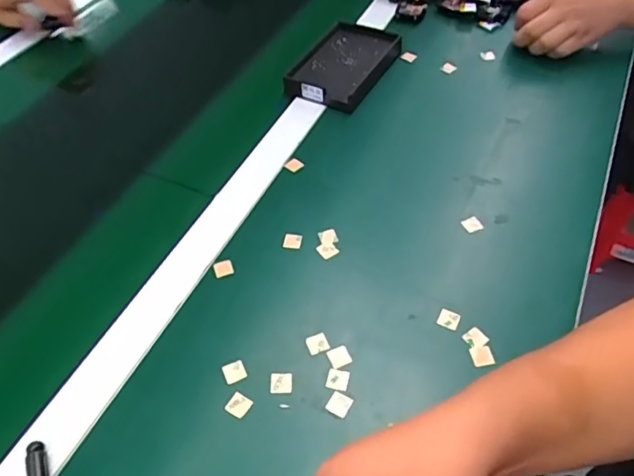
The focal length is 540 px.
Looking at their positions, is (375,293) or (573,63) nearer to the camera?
(375,293)

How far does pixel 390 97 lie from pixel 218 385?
0.385 m

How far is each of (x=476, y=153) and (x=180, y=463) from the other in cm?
39.3

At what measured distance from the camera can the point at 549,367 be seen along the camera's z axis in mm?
313

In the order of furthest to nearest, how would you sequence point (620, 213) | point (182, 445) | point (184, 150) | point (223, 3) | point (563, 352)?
point (223, 3)
point (620, 213)
point (184, 150)
point (182, 445)
point (563, 352)

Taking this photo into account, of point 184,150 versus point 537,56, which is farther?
point 184,150

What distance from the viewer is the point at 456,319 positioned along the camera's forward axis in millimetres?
429

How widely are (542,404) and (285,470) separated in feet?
0.570

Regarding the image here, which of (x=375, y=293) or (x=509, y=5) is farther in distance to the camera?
(x=509, y=5)

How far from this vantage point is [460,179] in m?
0.527

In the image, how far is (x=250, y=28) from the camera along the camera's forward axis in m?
1.520

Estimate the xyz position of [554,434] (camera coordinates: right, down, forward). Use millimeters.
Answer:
(135, 111, 305)

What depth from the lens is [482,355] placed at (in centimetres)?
41.1

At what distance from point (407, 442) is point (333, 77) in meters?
0.439

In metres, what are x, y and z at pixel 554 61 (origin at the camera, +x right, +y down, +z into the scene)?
(0.279, -0.208, 0.632)

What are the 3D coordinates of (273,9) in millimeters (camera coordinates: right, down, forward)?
(-117, -619, 1449)

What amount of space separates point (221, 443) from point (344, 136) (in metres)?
0.343

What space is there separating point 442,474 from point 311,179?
0.341 m

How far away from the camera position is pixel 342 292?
0.453 metres

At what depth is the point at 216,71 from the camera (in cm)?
167.4

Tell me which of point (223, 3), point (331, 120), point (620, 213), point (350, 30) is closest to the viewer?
point (331, 120)

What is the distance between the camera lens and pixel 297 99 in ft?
2.076

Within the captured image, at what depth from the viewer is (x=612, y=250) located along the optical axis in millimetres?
1234
